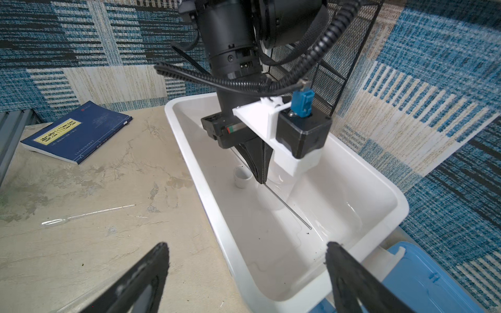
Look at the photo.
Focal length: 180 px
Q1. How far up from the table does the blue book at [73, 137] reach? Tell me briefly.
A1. The blue book at [73, 137] rises 0.022 m from the table.

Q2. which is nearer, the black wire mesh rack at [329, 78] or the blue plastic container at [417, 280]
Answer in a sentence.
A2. The black wire mesh rack at [329, 78] and the blue plastic container at [417, 280] differ in depth, and the closer of them is the blue plastic container.

